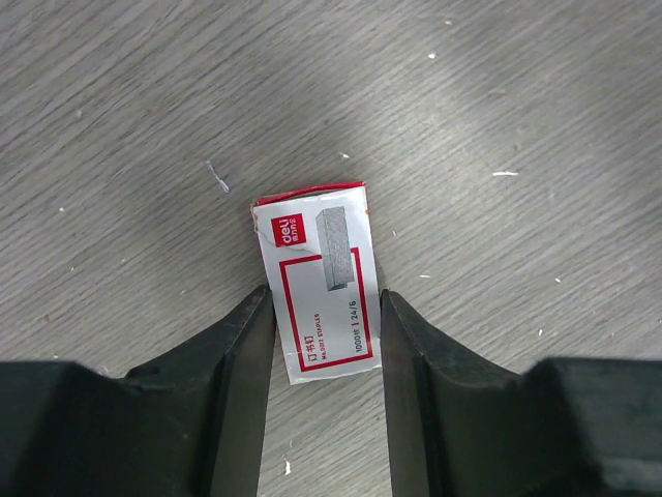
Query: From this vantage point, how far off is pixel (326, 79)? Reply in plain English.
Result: Looks like 136 mm.
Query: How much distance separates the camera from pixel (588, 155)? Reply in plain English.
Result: That's 153 mm.
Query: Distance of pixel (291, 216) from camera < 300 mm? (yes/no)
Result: Yes
